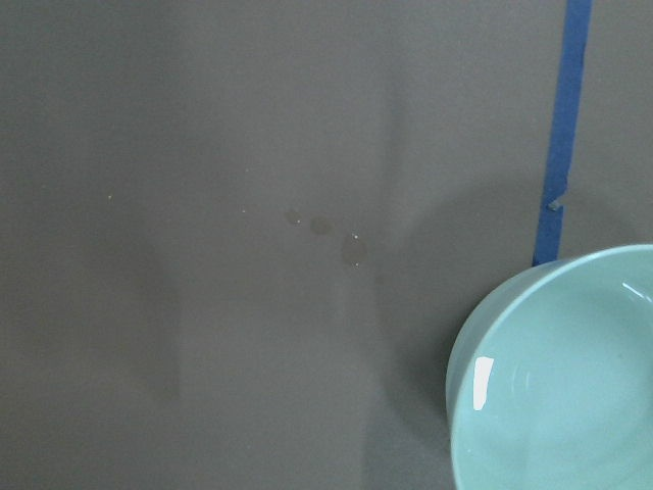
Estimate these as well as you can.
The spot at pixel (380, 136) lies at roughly 7.2in from the camera.
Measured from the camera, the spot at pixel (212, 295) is 7.4in away.
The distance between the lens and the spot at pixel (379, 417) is 7.7in.
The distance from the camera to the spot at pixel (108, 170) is 7.1in.
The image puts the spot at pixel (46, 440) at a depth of 7.5in.
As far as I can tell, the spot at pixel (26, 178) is 7.1in from the camera.
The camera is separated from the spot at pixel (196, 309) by 7.4in.
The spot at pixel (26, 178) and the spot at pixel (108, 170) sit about 1.2in from each other.
